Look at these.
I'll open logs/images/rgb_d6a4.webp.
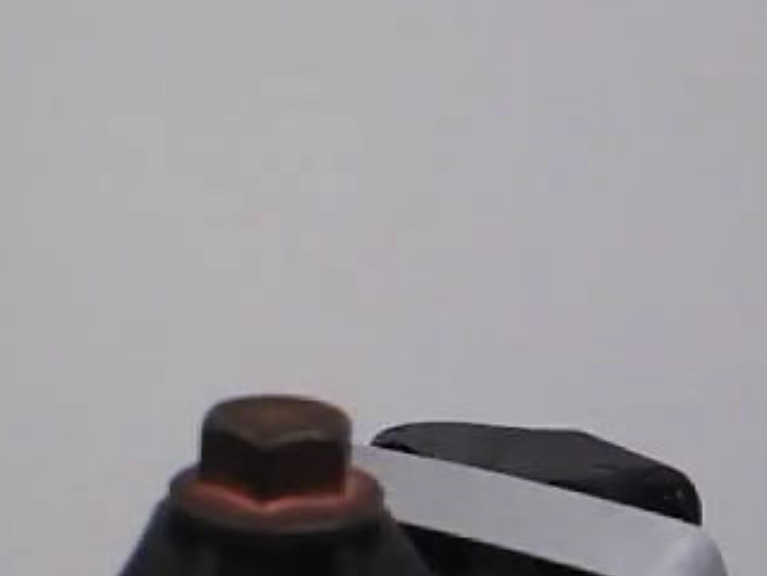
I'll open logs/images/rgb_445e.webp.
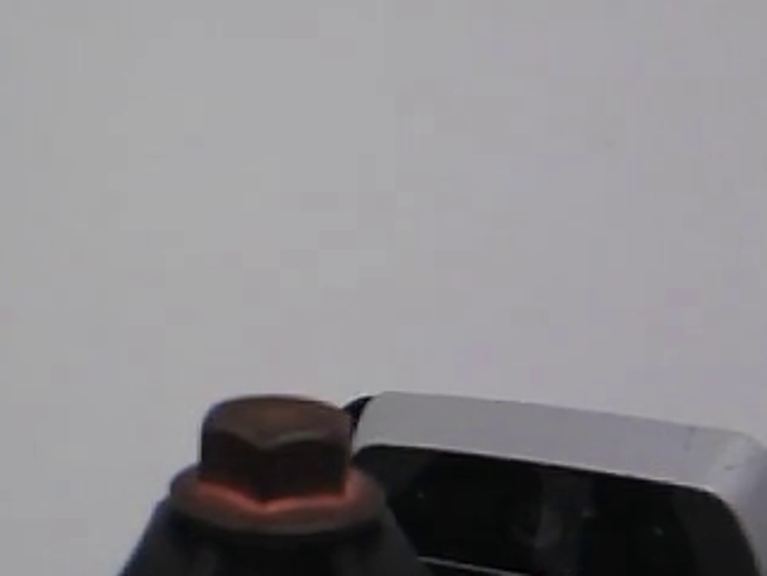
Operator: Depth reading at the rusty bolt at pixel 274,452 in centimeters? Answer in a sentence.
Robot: The rusty bolt at pixel 274,452 has a depth from the camera of 10.6cm.
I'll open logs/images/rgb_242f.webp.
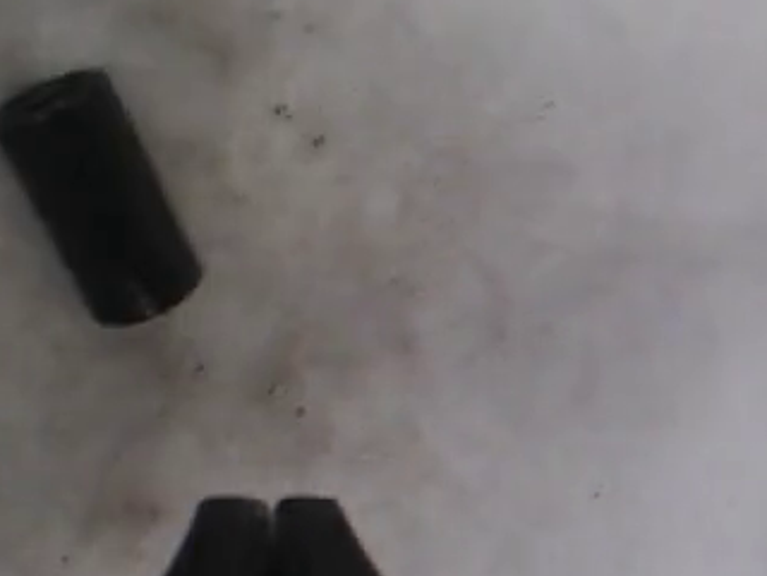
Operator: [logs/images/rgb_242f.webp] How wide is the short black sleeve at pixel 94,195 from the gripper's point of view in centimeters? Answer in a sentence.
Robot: The physical width of the short black sleeve at pixel 94,195 comes out to 1.8cm.
